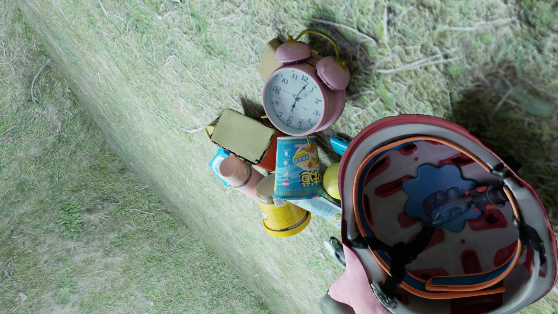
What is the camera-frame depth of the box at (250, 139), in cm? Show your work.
Edges: (205, 127), (275, 160)
Physical size across the view ≈ 16.0 cm
Apparent size = √((275 − 205)² + (160 − 127)²) = 77 px
Focal length ≈ 400 px
Distance from the camera = focal length × physical size / apparent size = 400 × 16.0 / 77 = 83.1 cm
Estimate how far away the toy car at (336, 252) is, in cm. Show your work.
Edges: (328, 238), (345, 269)
Physical size across the view ≈ 8.9 cm
Apparent size = √((345 − 328)² + (269 − 238)²) = 35 px
Distance from the camera = focal length × physical size / apparent size = 400 × 8.9 / 35 = 101.7 cm
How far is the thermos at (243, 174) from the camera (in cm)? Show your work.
Edges: (218, 167), (256, 192)
Physical size across the view ≈ 10.9 cm
Apparent size = √((256 − 218)² + (192 − 167)²) = 45 px
Distance from the camera = focal length × physical size / apparent size = 400 × 10.9 / 45 = 96.9 cm
